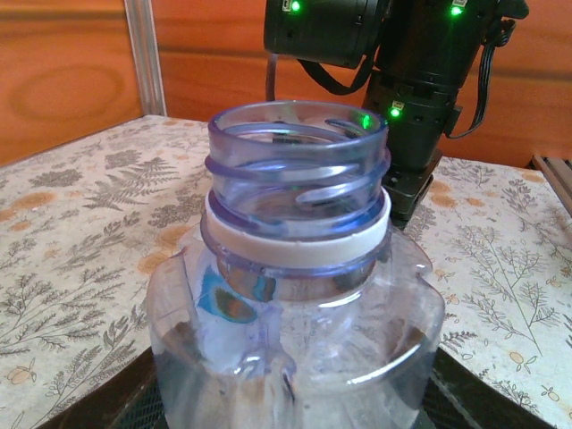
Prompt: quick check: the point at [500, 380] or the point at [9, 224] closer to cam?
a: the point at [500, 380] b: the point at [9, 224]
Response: a

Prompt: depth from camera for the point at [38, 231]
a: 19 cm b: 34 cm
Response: b

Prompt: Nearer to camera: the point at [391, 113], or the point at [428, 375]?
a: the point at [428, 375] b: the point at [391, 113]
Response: a

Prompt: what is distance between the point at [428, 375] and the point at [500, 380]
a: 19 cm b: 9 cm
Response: a

